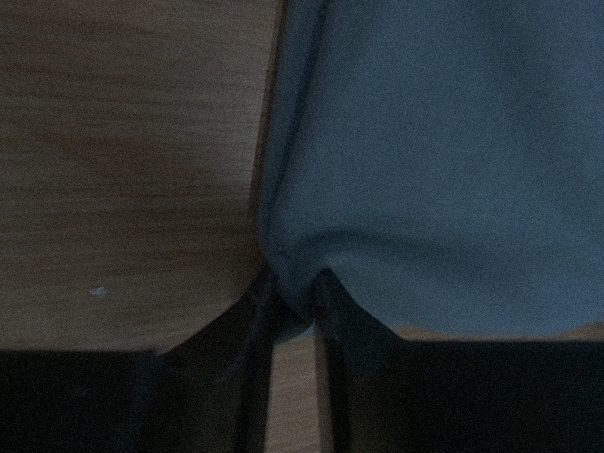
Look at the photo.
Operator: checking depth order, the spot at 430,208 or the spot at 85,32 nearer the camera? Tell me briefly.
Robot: Looks like the spot at 85,32.
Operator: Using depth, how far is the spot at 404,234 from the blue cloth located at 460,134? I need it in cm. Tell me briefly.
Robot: Close to 3.8 cm.
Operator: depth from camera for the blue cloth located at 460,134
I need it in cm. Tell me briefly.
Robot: About 15.2 cm.
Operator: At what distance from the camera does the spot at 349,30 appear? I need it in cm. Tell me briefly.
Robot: 12.2 cm from the camera.
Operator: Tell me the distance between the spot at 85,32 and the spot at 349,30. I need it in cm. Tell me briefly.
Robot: Somewhere around 6.5 cm.
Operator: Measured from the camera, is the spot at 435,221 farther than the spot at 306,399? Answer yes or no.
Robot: no
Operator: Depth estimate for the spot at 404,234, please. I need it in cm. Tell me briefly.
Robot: Roughly 15.8 cm.
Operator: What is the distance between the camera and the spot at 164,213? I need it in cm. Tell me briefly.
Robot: The spot at 164,213 sits about 12.8 cm away.
